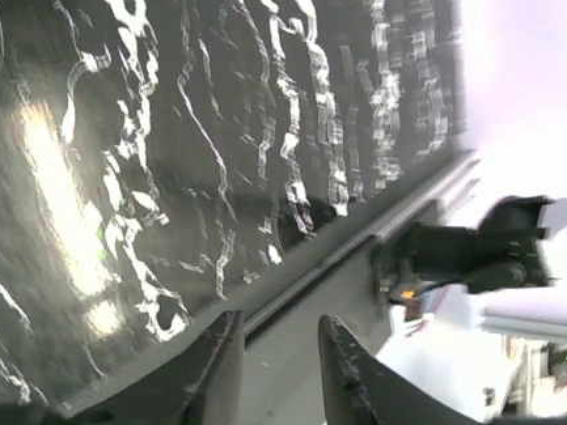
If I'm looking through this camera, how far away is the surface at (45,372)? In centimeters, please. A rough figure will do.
The surface at (45,372) has a depth from the camera of 23 centimeters.
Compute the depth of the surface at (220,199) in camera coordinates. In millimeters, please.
Looking through the camera, the surface at (220,199) is about 321 millimeters away.
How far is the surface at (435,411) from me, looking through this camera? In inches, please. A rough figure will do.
The camera is separated from the surface at (435,411) by 3 inches.
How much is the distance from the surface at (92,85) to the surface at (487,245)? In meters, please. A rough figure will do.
The surface at (92,85) and the surface at (487,245) sit about 0.40 meters from each other.
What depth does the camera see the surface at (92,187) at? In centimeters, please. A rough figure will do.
Looking through the camera, the surface at (92,187) is about 25 centimeters away.
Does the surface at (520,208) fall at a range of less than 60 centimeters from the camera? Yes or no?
Yes
